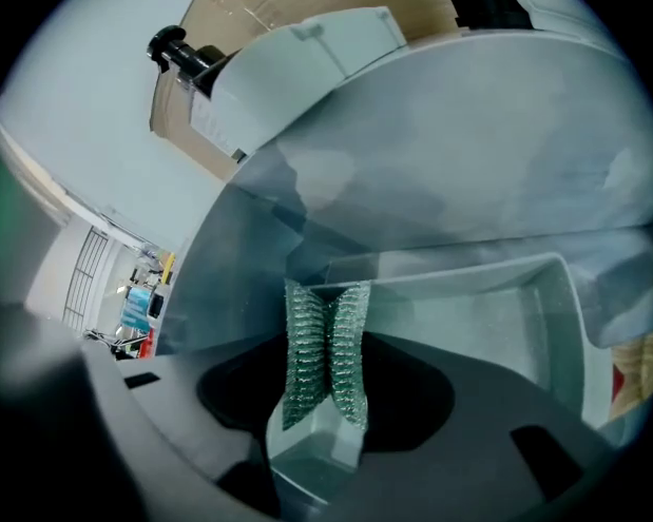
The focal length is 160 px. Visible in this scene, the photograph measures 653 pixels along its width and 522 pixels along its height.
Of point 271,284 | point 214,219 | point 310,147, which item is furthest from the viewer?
point 271,284

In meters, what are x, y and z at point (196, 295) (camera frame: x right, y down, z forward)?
(-0.078, 0.021, 0.079)

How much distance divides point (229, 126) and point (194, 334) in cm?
11.5

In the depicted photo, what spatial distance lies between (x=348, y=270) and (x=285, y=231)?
0.244 feet

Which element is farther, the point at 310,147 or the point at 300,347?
the point at 300,347

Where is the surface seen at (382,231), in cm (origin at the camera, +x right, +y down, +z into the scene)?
(4.3, -2.3, 11.8)

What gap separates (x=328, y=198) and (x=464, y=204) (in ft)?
0.27

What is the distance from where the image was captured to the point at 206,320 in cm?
8.2

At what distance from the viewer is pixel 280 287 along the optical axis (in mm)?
129

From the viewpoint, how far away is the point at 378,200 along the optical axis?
0.09 m

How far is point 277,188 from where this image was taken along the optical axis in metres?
0.10

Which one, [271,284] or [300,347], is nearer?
[300,347]

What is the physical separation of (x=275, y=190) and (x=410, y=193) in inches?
3.31

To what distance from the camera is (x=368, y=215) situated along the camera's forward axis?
0.10 metres

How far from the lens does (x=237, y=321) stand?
3.87 inches

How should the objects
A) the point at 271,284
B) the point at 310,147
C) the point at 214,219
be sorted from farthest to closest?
the point at 271,284
the point at 214,219
the point at 310,147

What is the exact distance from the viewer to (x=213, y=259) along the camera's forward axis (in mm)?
89

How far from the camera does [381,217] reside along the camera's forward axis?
0.341 feet

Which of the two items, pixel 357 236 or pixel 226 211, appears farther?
pixel 357 236

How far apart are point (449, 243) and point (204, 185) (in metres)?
0.51

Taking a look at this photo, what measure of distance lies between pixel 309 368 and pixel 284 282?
7.2 cm

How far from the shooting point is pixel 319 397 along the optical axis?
0.265 feet

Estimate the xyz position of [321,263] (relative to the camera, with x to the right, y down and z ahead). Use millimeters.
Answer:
(-6, 2, 172)
